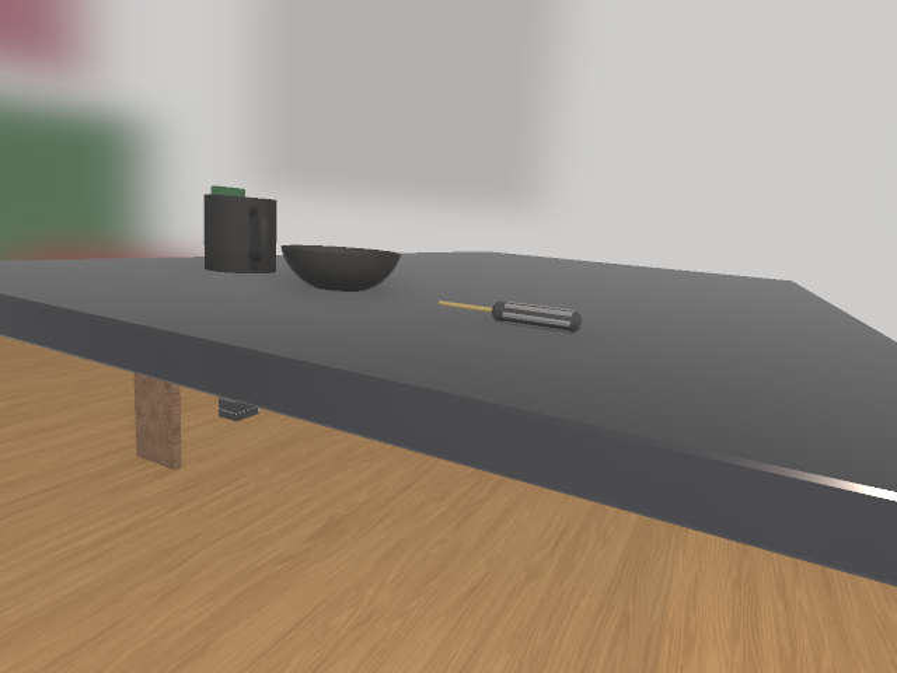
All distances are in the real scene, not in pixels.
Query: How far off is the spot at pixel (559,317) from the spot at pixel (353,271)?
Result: 20.2 centimeters
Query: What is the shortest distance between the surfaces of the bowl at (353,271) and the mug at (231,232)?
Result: 3.8 centimeters
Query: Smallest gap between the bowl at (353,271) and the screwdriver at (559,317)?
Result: 9.7 centimeters
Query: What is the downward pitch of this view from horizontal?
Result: 11 degrees
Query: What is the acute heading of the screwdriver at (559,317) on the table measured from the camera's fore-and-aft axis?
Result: 65 degrees
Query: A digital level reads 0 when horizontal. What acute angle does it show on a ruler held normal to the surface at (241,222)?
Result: 1 degree
